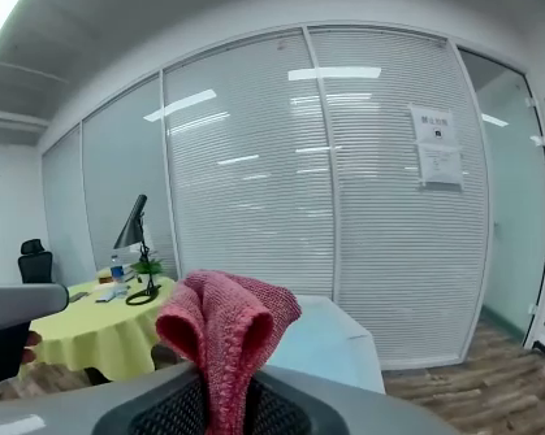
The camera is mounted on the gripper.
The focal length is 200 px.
**Tell me how far into the scene the cloth at 329,335 sits, measured from the camera. Give it in meters.**
0.81 m

**Report the depth value at the spot at 228,75. Give it in meters.**
1.37 m

**Depth ordering question: the spot at 125,91 in front of the spot at 321,295 relative to the camera? (Y/N)**
N

**how far away is the spot at 228,75 from the spot at 225,147
Give it in meters.**
0.59 m

**What is the depth value of the spot at 111,183, in meters?**
1.48 m

**Work out how far the spot at 156,139 is from the camera's viewpoint. Give it in meters.**
1.42 m

